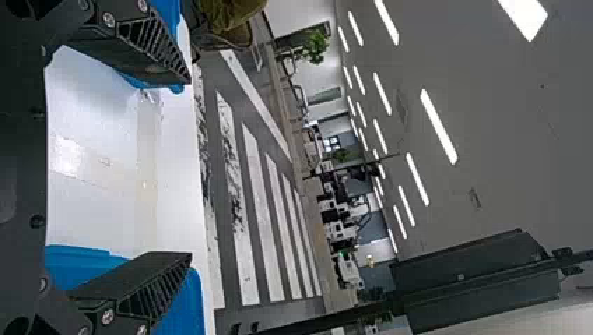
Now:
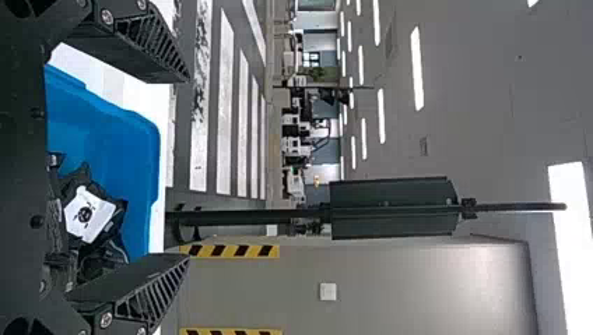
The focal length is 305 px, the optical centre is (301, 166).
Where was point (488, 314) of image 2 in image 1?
out of view
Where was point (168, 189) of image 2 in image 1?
[219, 312]
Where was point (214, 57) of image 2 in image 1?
[243, 168]
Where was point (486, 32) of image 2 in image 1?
[494, 74]
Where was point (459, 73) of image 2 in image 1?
[483, 117]
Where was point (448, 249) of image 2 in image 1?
[562, 314]
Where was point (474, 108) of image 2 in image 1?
[514, 146]
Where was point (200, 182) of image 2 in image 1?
[252, 294]
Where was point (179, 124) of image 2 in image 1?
[222, 240]
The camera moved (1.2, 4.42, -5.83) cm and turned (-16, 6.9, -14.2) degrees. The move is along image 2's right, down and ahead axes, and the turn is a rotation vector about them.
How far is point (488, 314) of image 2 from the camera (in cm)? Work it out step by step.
Same point in image 1: out of view, so can't triangulate
Depth ≈ 224.4 cm
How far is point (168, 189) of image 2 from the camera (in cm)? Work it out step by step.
Same point in image 1: (219, 312)
Lens distortion: small
Corrected for the turn = (219, 312) rotated by (16, -6.9, 14.2) degrees = (164, 195)
Shift in y = 195 - 189 = 6 px, too small to triangulate
Depth ≈ 225.9 cm
